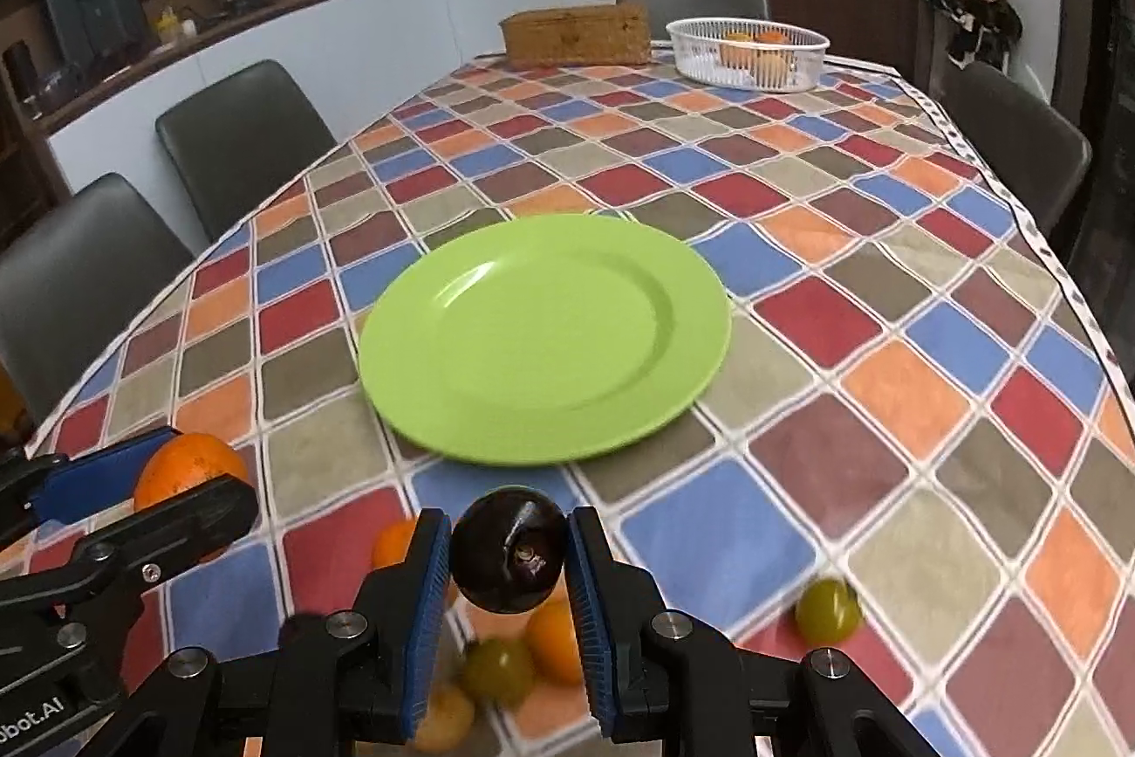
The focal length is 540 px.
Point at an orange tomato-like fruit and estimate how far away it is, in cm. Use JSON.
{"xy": [176, 464], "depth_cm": 13.5}
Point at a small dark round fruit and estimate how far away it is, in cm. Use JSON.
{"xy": [510, 534], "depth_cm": 11.2}
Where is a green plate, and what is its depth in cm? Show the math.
Position in the image: (554, 338)
Opposite edges: (359, 366), (728, 313)
Apparent span = √((728 - 359)² + (366 - 313)²) = 373 px
Actual span ≈ 21.4 cm
Depth = focal length × actual span / apparent span = 540 × 21.4 / 373 = 31.0 cm
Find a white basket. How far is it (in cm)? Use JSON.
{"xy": [768, 65], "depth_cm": 58.1}
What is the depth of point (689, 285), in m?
0.31
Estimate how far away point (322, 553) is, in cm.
24.3
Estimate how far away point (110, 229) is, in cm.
69.2
